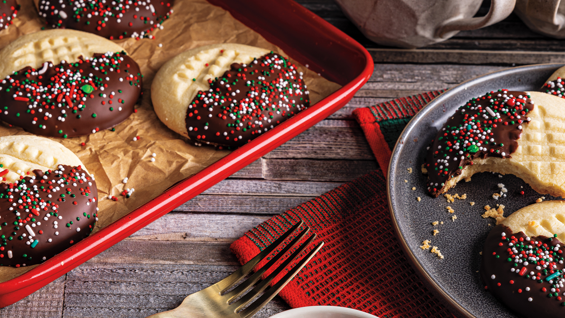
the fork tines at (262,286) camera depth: 32.5 cm
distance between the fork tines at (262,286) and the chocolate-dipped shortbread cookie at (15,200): 10.6 cm
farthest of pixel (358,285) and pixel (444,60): pixel (444,60)
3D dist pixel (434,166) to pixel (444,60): 10.6 cm
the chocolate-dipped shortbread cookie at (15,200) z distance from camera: 34.2 cm
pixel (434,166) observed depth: 35.2 cm
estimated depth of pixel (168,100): 38.9 cm
